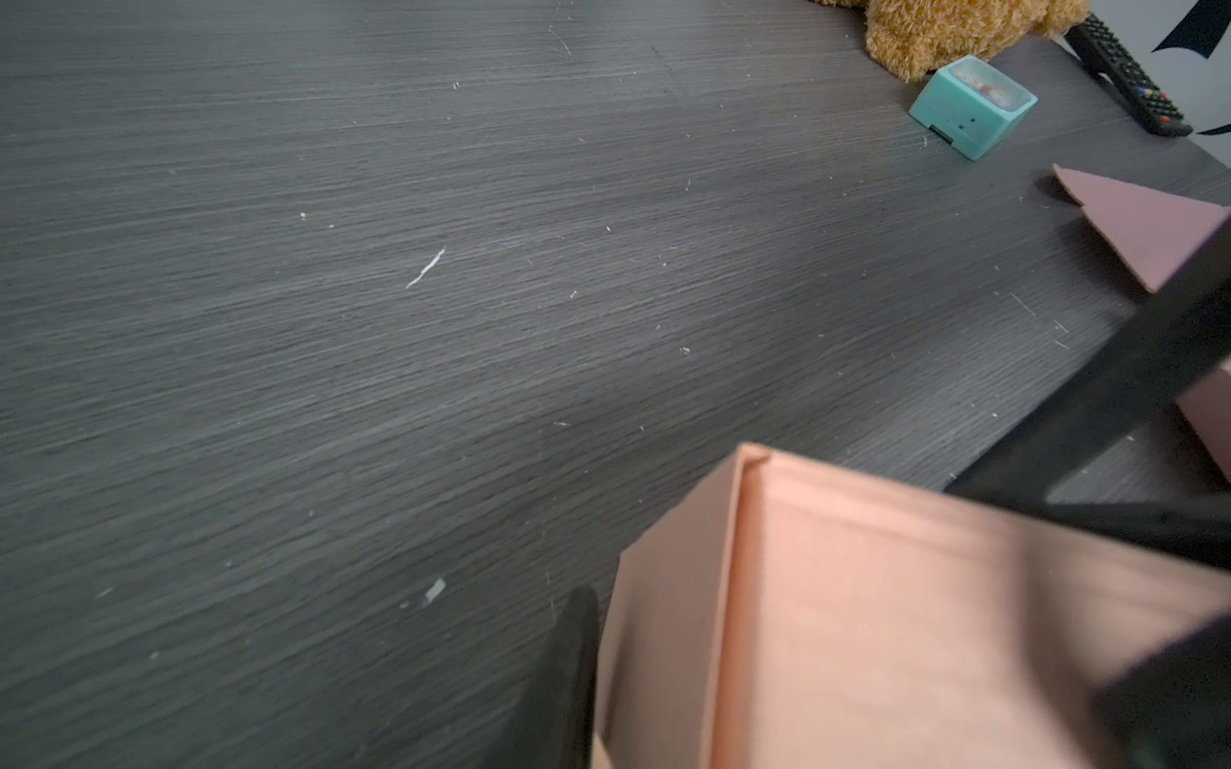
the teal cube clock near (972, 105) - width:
0.062 m
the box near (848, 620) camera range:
0.050 m
